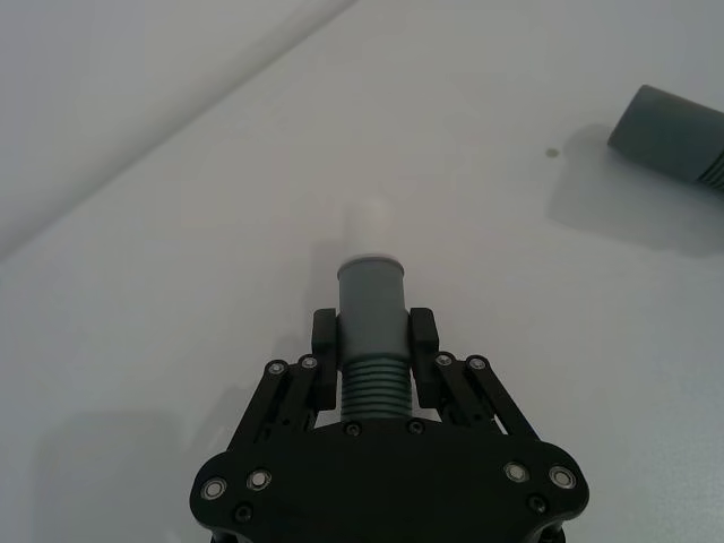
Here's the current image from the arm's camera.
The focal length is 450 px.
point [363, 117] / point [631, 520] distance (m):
0.214
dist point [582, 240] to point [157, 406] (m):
0.197
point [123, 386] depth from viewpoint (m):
0.183
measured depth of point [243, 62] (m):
0.297
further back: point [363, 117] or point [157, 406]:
point [363, 117]
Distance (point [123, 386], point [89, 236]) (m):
0.081
